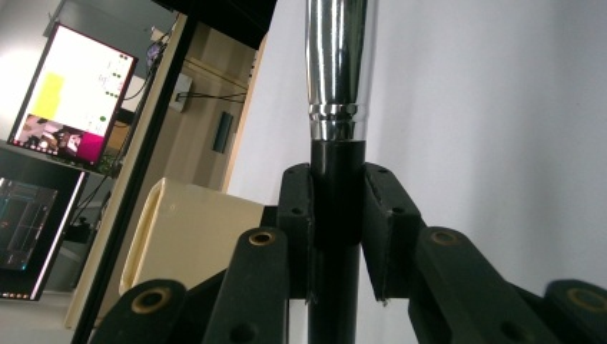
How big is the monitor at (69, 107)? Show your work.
True size ~ 58.8 cm
Opposite edges: (51, 154), (97, 41)
Apparent size = sqrt((97 - 51)**2 + (154 - 41)**2) = 122 px
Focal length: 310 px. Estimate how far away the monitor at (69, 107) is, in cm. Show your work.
Distance from the camera = focal length * true size / apparent size = 310 * 58.8 / 122 = 149.4 cm
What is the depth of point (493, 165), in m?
0.140
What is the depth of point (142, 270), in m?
0.181
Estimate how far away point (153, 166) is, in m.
1.344
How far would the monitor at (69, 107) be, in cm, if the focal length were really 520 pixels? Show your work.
Distance from the camera = focal length * true size / apparent size = 520 * 58.8 / 122 = 250.6 cm
